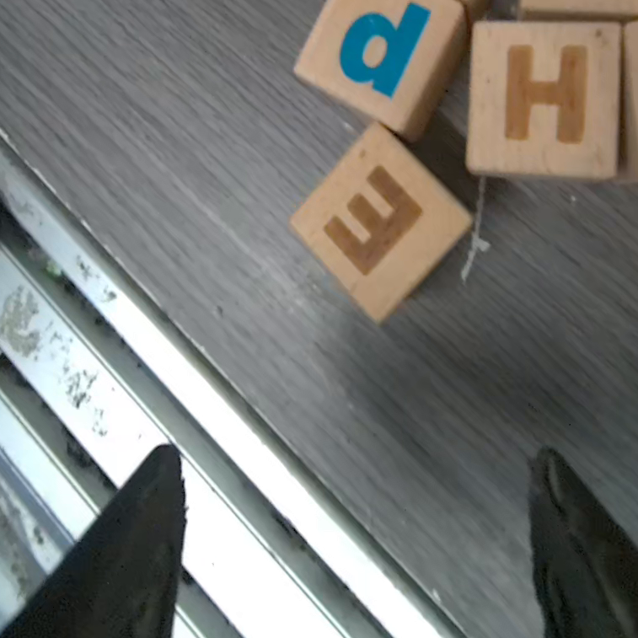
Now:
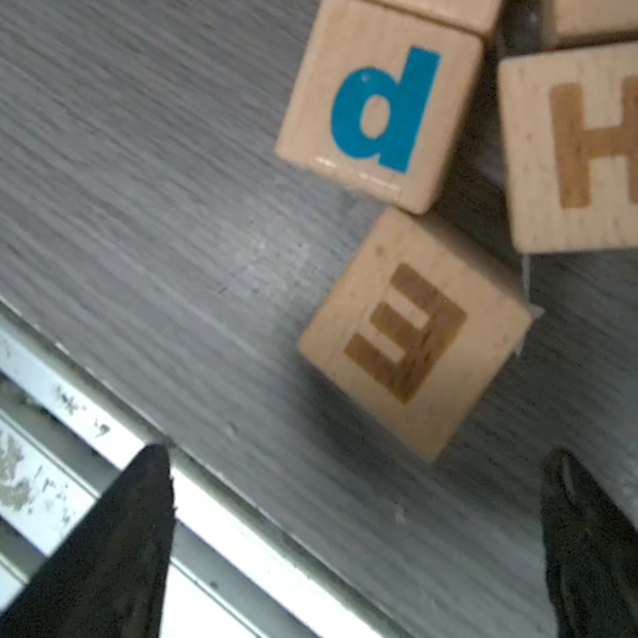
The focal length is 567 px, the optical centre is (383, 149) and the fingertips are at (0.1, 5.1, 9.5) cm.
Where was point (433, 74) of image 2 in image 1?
[423, 25]
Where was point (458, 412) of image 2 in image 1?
[406, 284]
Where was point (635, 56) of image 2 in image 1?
[575, 31]
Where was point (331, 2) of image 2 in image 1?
out of view
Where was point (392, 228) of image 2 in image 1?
[375, 138]
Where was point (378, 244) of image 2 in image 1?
[363, 148]
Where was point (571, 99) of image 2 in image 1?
[524, 57]
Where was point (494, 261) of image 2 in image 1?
[451, 184]
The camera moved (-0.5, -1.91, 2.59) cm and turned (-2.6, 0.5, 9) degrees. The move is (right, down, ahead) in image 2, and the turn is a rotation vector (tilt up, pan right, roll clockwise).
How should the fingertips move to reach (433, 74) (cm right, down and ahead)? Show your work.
Same point in image 1: (423, 25)
Lens distortion: small
With the camera's turn undone = (423, 25) rotated by (2.6, -0.5, -9) degrees = (396, -7)
Parallax in y = -7 - 74 = -81 px
Pixels from centre = -7 - 149 = -156 px
Depth = (focal length · move down - pixels from centre · move ahead) / parallax = (567 · (-1.91) - (-156) · 2.59) / (-81) = (-1082.97 - (-404.04)) / (-81) = -678.93 / (-81) = 8.4 cm
Right of the camera = (x - centre x) · depth / focal length = (433 - 383) · 8.4 / 567 = 0.7 cm
Down from the camera = (y - centre y) · depth / focal length = (74 - 149) · 8.4 / 567 = -1.1 cm
From the fingertips = (right, down, depth) - fingertips = (0.7, -1.1, 8.4) - (0.1, 5.1, 9.5) = (0.6, -6.2, -1.1) cm
Between the fingers? no
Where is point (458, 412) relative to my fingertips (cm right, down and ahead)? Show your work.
Same point in image 1: (406, 284)
Lens distortion: small
With the camera's turn undone = (406, 284) rotated by (2.6, -0.5, -9) degrees = (419, 252)
Parallax in y = 252 - 412 = -160 px
Pixels from centre = 252 - 149 = 103 px
Depth = (focal length · move down - pixels from centre · move ahead) / parallax = (567 · (-1.91) - 103 · 2.59) / (-160) = (-1082.97 - 266.77) / (-160) = -1349.74 / (-160) = 8.4 cm
Right of the camera ≈ 1.1 cm
Down from the camera ≈ 3.7 cm
From the fingertips = (right, down, depth) - fingertips = (1.1, 3.7, 8.4) - (0.1, 5.1, 9.5) = (1.0, -1.4, -1.1) cm
Between the fingers? maybe
